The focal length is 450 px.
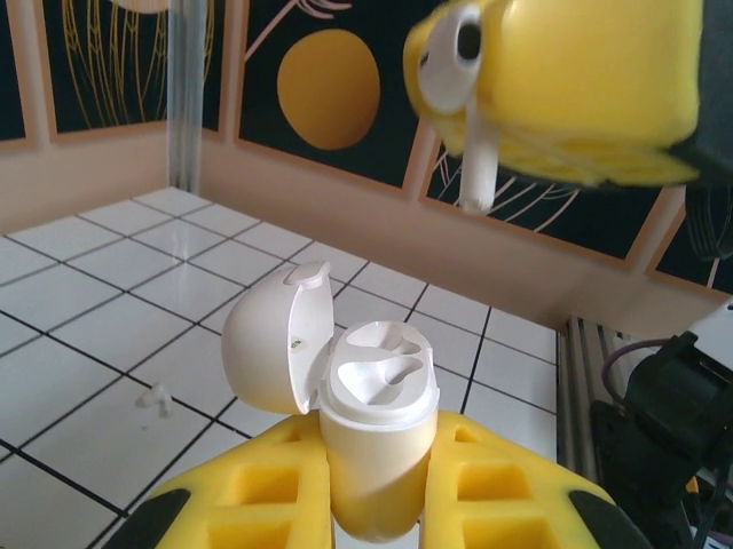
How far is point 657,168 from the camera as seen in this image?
0.296ft

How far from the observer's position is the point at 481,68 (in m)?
0.069

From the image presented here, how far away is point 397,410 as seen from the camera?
0.071m

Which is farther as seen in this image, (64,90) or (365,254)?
(365,254)

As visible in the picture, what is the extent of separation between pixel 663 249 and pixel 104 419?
0.705m

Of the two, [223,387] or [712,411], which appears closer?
[712,411]

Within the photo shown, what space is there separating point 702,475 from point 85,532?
1.802 ft

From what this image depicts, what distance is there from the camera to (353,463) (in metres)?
0.072

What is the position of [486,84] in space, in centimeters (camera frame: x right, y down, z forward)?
(1.9, -3.0, 6.9)

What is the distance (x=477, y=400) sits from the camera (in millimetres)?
490

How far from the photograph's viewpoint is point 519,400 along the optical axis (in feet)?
1.658

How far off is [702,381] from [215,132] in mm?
781

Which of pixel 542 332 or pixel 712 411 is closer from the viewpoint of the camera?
pixel 712 411

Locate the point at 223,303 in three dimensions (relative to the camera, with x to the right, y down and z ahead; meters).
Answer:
(-0.168, 0.032, 0.542)

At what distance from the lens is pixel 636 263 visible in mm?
653

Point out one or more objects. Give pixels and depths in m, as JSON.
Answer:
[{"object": "charging case", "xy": [372, 456], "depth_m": 0.070}, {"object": "loose earbud", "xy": [155, 398], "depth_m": 0.395}]

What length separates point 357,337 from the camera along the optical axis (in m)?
0.099

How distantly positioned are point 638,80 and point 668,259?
0.684 metres
